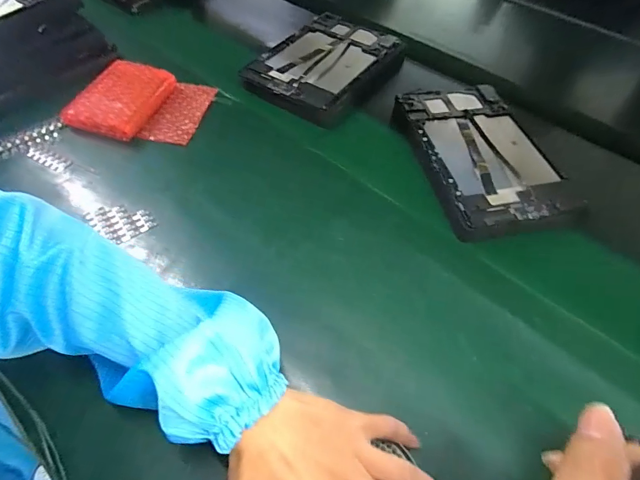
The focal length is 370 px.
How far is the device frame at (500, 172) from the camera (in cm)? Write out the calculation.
Opposite edges: (395, 97), (580, 218)
Physical span ≈ 27.9 cm
Span in the image = sqrt((580 - 395)^2 + (218 - 97)^2) = 221 px
Depth = focal length * physical span / span in the image = 370 * 27.9 / 221 = 46.7 cm
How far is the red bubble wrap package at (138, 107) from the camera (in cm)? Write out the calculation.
Opposite edges: (59, 117), (217, 91)
Physical span ≈ 21.3 cm
Span in the image = sqrt((217 - 59)^2 + (117 - 91)^2) = 160 px
Depth = focal length * physical span / span in the image = 370 * 21.3 / 160 = 49.3 cm
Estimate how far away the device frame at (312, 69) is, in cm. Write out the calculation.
Opposite edges: (240, 77), (404, 44)
Physical span ≈ 25.8 cm
Span in the image = sqrt((404 - 240)^2 + (77 - 44)^2) = 167 px
Depth = focal length * physical span / span in the image = 370 * 25.8 / 167 = 57.2 cm
